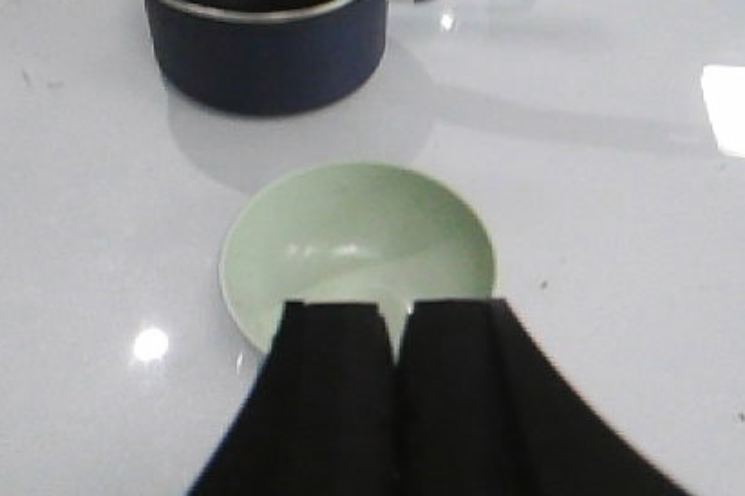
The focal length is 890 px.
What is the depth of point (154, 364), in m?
0.451
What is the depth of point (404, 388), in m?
0.102
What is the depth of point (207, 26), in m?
0.524
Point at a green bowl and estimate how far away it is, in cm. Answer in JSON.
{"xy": [378, 234], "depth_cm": 50.4}
